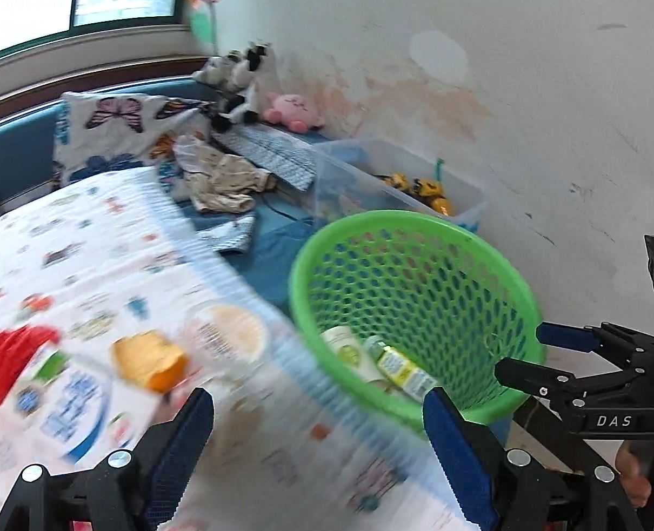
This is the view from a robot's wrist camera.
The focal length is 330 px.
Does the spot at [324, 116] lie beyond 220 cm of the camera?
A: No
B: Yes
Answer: A
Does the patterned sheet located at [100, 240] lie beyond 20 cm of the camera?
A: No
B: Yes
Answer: B
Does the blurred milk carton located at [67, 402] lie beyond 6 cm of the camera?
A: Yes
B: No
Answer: A
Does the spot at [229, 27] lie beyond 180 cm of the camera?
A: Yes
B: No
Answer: B
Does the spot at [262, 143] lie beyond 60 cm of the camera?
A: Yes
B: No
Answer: A
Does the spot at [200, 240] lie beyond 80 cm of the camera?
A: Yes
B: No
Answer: B
